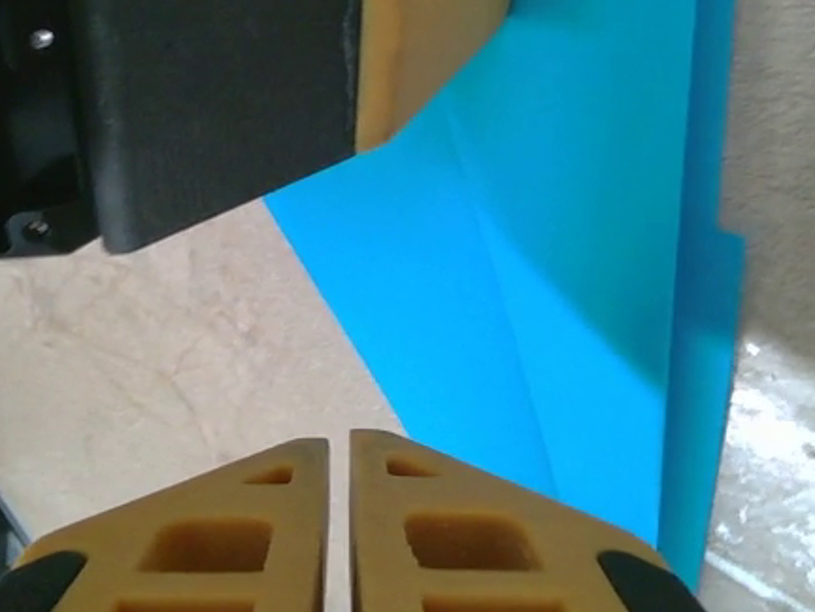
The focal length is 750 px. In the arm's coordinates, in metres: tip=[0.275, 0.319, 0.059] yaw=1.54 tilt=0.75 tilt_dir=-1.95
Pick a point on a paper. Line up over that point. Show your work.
Paper: at (589, 129)
Spot straight below the gripper: (530, 345)
Gap right in the picture: about 0.008 m
Gap up in the picture: about 0.038 m
Picture right, in the arm's axes = (cos(yaw), sin(yaw)) = (cos(1.54), sin(1.54)) = (0.031, 1.000)
Picture up, in the arm's axes = (-sin(yaw), cos(yaw)) = (-1.000, 0.031)
Move = gap right * picture right + gap up * picture up = 0.008 * (0.031, 1.000) + 0.038 * (-1.000, 0.031) = (-0.038, 0.009) m
Target = tip + move = (0.275, 0.319) + (-0.038, 0.009) = (0.237, 0.328) m
Distance to move = sqrt((-0.038)^2 + 0.009^2) = 0.039 m
Already lined up (within 0.02 m)? 0.039 >= 0.02, so no
